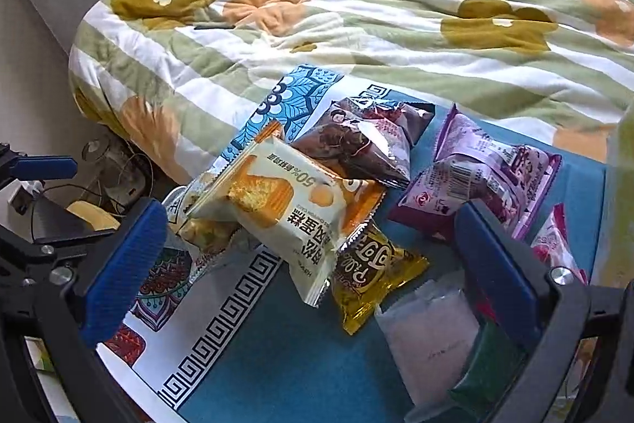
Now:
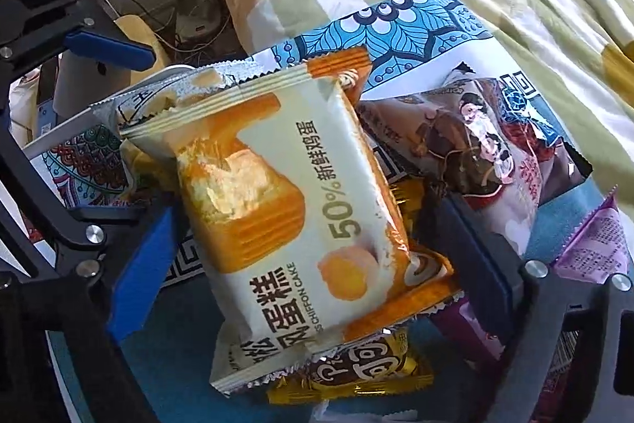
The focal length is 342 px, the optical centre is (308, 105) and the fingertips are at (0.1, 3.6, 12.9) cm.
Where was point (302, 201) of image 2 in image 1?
[287, 181]
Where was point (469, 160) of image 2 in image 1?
[349, 136]
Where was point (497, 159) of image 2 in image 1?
[361, 128]
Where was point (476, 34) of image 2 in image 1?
[333, 80]
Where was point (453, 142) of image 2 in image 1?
[337, 134]
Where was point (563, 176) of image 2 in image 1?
[417, 119]
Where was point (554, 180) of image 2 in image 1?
[414, 124]
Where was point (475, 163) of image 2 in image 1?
[352, 136]
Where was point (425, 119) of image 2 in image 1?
[320, 134]
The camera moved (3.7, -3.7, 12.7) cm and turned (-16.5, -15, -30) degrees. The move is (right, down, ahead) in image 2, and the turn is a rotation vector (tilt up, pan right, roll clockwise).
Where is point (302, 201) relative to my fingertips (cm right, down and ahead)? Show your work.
In image 1: (287, 181)
Lens distortion: small
Without the rotation = (287, 181) rotated by (16.5, 15, 30) degrees = (364, 88)
Shift in y = 88 - 201 = -113 px
Pixels from centre = 88 - 105 = -17 px
Depth = (focal length * move down - pixels from centre * move ahead) / shift = (342 * (-3.7) - (-17) * 12.7) / (-113) = (-1265.4 - (-215.9)) / (-113) = -1049.5 / (-113) = 9.3 cm
Right of the camera = (x - centre x) * depth / focal length = (302 - 308) * 9.3 / 342 = -0.2 cm
Down from the camera = (y - centre y) * depth / focal length = (201 - 105) * 9.3 / 342 = 2.6 cm
Offset = (right, down, depth) - fingertips = (-0.2, 2.6, 9.3) - (0.1, 3.6, 12.9) = (-0.3, -1.0, -3.6) cm
If I closed now, would that point be between the fingertips? no
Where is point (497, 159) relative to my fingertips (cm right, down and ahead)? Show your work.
In image 1: (361, 128)
Lens distortion: too large to triangulate
Depth by eye: about 11.3 cm
Right of the camera: about 7.1 cm
Down from the camera: about 2.0 cm
Offset = (right, down, depth) - fingertips = (7.1, 2.0, 11.3) - (0.1, 3.6, 12.9) = (7.0, -1.6, -1.6) cm
If I closed now, would that point be between the fingertips? no
